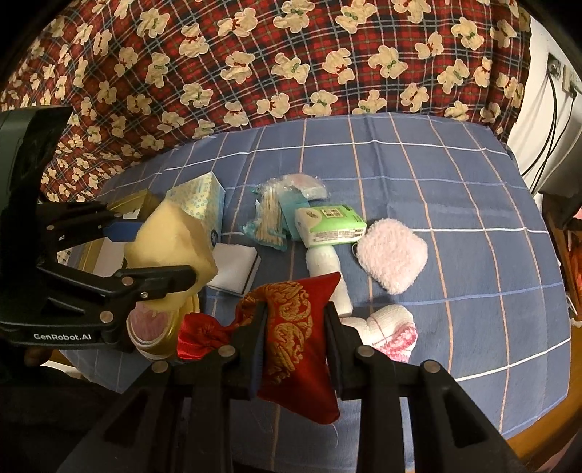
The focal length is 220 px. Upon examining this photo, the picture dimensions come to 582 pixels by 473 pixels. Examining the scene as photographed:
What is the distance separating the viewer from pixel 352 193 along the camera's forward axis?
0.300m

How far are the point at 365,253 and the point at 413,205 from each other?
0.119 metres

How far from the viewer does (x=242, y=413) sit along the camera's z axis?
193 mm

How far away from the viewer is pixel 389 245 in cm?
21.8

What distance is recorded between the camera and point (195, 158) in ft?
1.444

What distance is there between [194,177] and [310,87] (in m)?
0.298

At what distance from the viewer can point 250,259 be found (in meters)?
0.251

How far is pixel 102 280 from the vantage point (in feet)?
0.273

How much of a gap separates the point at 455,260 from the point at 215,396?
0.280 metres

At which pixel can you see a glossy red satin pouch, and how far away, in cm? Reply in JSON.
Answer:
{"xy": [291, 338], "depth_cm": 9.1}

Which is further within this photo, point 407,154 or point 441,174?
point 407,154

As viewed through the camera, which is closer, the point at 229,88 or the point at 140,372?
the point at 140,372

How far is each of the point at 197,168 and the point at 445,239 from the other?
463 mm

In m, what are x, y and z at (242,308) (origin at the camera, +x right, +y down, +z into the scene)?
(-0.031, 0.035, 0.128)

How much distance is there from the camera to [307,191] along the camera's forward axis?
0.269 meters

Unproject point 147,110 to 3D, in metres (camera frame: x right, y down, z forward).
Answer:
(-0.339, -0.325, 0.359)

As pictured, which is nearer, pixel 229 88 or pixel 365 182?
pixel 365 182

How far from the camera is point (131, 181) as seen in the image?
19.35 inches
